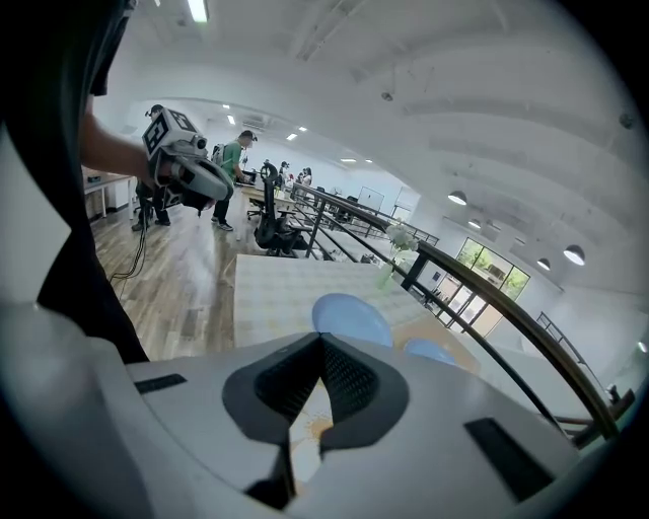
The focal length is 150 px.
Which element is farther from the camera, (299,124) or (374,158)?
(374,158)

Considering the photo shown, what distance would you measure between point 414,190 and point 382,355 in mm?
5906

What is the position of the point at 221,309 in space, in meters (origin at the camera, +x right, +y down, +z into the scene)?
(-0.832, 0.417, 1.092)

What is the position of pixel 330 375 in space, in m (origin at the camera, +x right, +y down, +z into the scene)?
(0.005, 0.080, 0.091)

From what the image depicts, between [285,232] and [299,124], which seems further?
[299,124]

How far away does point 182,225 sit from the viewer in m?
1.985

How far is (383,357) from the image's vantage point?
0.075 meters

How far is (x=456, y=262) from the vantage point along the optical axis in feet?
2.035

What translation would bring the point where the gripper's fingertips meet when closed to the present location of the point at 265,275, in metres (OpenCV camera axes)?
(-0.194, 0.003, 0.406)

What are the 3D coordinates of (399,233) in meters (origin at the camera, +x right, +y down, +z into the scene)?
(0.321, -0.107, 0.602)

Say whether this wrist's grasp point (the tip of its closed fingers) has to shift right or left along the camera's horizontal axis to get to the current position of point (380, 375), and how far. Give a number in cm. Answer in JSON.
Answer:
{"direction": "right", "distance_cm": 3.4}

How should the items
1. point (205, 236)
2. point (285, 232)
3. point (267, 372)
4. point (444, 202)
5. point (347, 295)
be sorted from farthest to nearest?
point (444, 202)
point (205, 236)
point (285, 232)
point (347, 295)
point (267, 372)

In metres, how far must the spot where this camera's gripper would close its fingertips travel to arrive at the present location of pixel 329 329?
0.319

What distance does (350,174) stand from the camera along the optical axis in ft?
16.162

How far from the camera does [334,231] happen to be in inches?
155.92

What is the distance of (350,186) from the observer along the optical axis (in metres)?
5.042

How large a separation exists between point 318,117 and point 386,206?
369.4 cm

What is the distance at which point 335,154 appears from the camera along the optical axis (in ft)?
14.844

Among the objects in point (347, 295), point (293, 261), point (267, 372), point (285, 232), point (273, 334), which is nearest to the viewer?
point (267, 372)

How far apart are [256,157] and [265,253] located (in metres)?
4.162

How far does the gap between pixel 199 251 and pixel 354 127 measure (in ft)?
12.979

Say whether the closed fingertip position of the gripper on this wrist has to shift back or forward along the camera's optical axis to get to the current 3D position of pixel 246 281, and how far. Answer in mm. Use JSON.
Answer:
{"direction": "forward", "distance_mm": 346}

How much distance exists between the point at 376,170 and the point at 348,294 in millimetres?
5655

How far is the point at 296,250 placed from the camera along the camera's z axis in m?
1.943

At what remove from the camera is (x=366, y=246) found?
1227 mm

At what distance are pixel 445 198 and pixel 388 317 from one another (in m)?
5.706

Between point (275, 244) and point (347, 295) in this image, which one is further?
point (275, 244)
